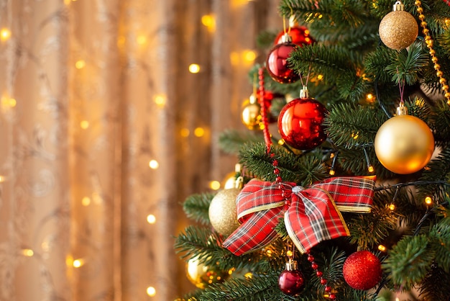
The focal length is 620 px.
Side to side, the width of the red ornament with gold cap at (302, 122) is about 0.049 meters.
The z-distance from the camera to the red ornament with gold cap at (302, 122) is 0.699 meters.
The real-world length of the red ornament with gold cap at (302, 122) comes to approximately 0.072 meters.
